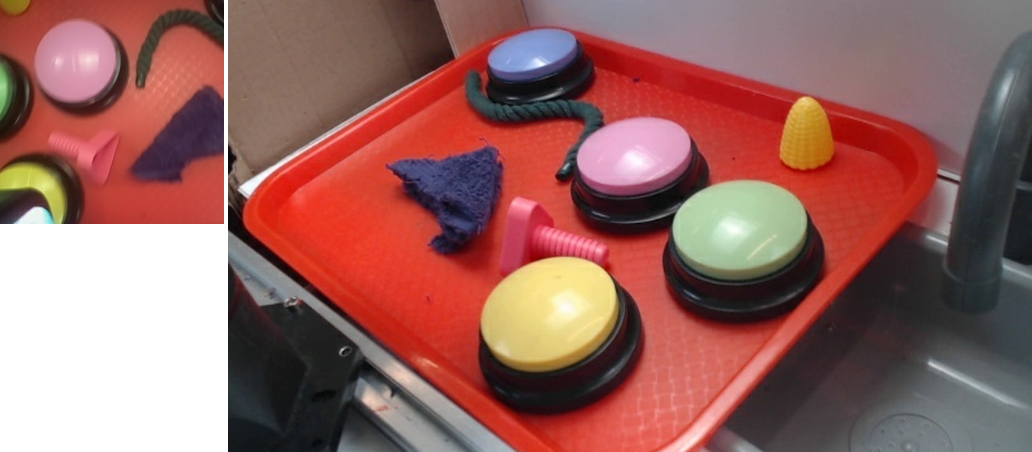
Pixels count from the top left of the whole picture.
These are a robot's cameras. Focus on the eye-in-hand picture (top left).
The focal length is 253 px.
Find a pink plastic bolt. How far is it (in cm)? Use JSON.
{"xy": [87, 151], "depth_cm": 19.7}
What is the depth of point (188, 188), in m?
0.233
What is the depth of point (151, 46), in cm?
23.8
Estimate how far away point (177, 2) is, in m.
0.254
